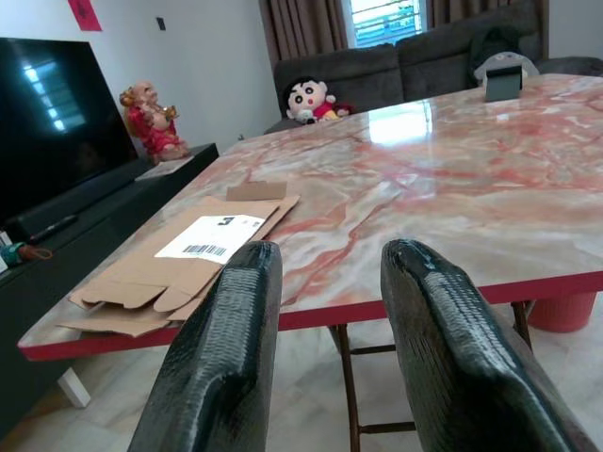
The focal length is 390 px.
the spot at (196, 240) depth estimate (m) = 0.45
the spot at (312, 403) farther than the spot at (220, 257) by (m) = 0.68
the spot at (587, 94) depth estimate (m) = 0.78
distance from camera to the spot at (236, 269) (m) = 0.07
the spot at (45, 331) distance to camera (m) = 0.38
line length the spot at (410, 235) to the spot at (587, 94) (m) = 0.68
